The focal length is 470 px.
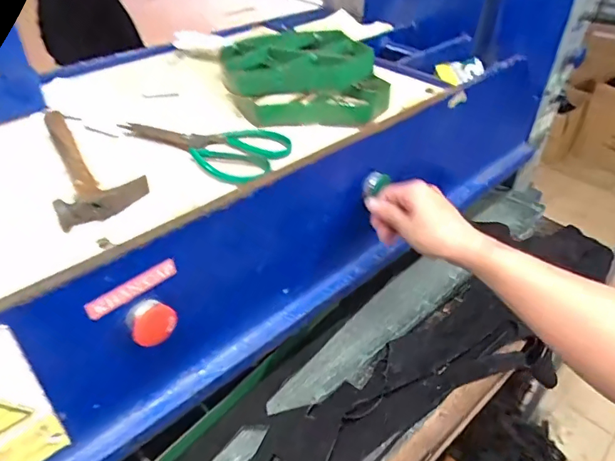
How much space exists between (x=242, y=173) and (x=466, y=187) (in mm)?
451

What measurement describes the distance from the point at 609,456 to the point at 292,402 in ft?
4.800

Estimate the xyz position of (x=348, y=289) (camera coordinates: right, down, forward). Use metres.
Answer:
(0.056, 0.079, 0.639)

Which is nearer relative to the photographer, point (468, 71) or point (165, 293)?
point (165, 293)

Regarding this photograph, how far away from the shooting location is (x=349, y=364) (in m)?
0.667

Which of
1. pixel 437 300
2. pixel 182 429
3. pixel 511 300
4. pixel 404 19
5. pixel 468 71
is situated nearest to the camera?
pixel 511 300

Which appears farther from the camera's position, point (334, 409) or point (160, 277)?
point (334, 409)

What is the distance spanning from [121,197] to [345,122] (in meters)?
0.278

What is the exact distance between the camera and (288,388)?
2.049ft

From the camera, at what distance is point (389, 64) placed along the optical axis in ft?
2.315

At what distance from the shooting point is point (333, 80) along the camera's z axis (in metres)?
0.609

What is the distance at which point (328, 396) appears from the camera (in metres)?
0.624

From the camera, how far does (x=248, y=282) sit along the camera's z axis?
1.747 feet

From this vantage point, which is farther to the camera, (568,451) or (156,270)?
(568,451)

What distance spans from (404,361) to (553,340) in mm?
244

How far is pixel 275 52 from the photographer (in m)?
0.639

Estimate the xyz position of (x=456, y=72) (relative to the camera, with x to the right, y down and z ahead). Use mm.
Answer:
(266, -282, 844)

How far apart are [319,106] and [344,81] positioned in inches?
2.73

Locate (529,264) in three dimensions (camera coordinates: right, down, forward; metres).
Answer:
(0.228, 0.035, 0.484)

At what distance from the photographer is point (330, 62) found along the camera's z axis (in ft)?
1.933

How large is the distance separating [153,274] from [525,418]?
5.446ft

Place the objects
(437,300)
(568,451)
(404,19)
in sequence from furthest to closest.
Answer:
(568,451) > (404,19) > (437,300)

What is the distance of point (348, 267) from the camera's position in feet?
2.153
